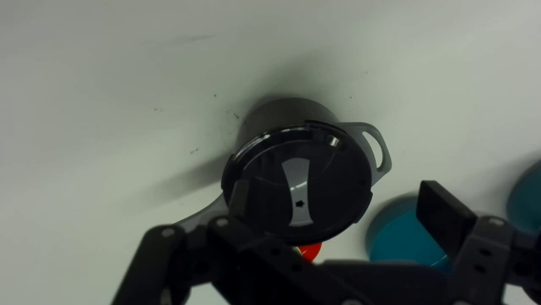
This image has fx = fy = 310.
[request] Distance from pixel (506, 46) to pixel (241, 196)? (Unit: centimeters)
[reply] The 3D distance between pixel (241, 196) and pixel (506, 46) comes to 29.0 cm.
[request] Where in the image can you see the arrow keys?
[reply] I can't spot any arrow keys.
[request] Estimate how far from the lens pixel (441, 233) is. (Unit: centimeters)
[reply] The estimated depth of pixel (441, 233) from the camera is 13.7 cm.
